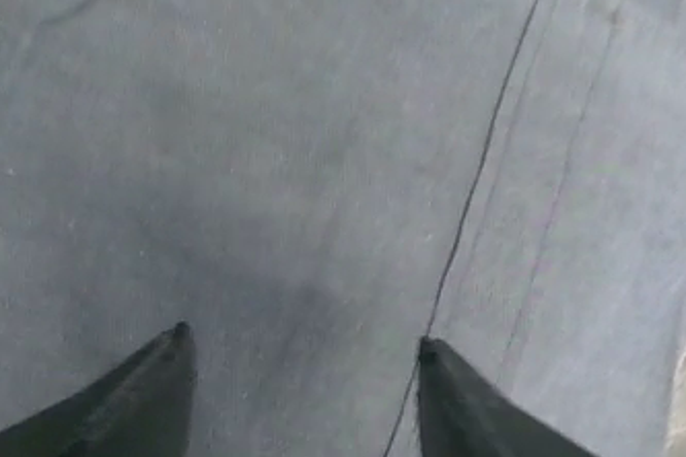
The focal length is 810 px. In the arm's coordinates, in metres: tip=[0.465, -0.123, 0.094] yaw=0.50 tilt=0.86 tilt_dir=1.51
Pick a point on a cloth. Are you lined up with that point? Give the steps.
Cloth: pixel (303, 95)
Going straight down, the gripper lands at: (204, 298)
Offset right in the picture ≈ 0.029 m
Offset up in the picture ≈ 0.047 m
Picture right, in the arm's axes = (cos(yaw), sin(yaw)) = (cos(0.50), sin(0.50)) = (0.878, 0.479)
Picture up, in the arm's axes = (-sin(yaw), cos(yaw)) = (-0.479, 0.878)
Move = offset right × picture right + offset up × picture up = 0.029 × (0.878, 0.479) + 0.047 × (-0.479, 0.878) = (0.003, 0.055) m
Target = tip + move = (0.465, -0.123) + (0.003, 0.055) = (0.468, -0.068) m
Distance to move = √(0.003² + 0.055²) = 0.055 m
Lined up (within 0.02 m)? 0.055 ≥ 0.02, so no
